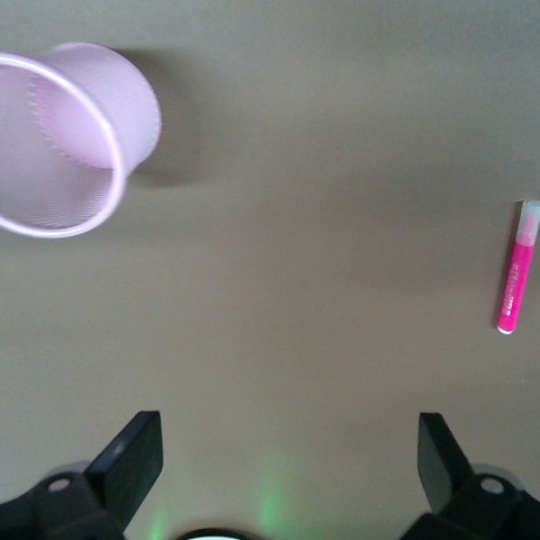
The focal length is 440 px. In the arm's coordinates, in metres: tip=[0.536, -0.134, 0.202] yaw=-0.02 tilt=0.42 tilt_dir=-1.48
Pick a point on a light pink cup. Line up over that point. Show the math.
Light pink cup: pixel (55, 126)
Going straight down, the gripper lands at: (290, 229)
Offset right in the picture ~ -0.153 m
Offset up in the picture ~ 0.083 m
Picture right, in the arm's axes = (cos(yaw), sin(yaw)) = (cos(-0.02), sin(-0.02)) = (1.000, -0.020)
Picture up, in the arm's axes = (-sin(yaw), cos(yaw)) = (0.020, 1.000)
Move = offset right * picture right + offset up * picture up = -0.153 * (1.000, -0.020) + 0.083 * (0.020, 1.000) = (-0.151, 0.086) m
New position = tip + move = (0.536, -0.134) + (-0.151, 0.086) = (0.385, -0.048) m
Length of the move = sqrt((-0.151)**2 + 0.086**2) = 0.174 m
Lined up already (within 0.02 m)? 0.174 >= 0.02, so no
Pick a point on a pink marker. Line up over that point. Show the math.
Pink marker: pixel (532, 208)
Going straight down, the gripper lands at: (290, 229)
Offset right in the picture ~ 0.190 m
Offset up in the picture ~ 0.013 m
Picture right, in the arm's axes = (cos(yaw), sin(yaw)) = (cos(-0.02), sin(-0.02)) = (1.000, -0.020)
Picture up, in the arm's axes = (-sin(yaw), cos(yaw)) = (0.020, 1.000)
Move = offset right * picture right + offset up * picture up = 0.190 * (1.000, -0.020) + 0.013 * (0.020, 1.000) = (0.190, 0.009) m
New position = tip + move = (0.536, -0.134) + (0.190, 0.009) = (0.726, -0.125) m
Length of the move = sqrt(0.190**2 + 0.009**2) = 0.190 m
Lined up already (within 0.02 m)? 0.190 >= 0.02, so no
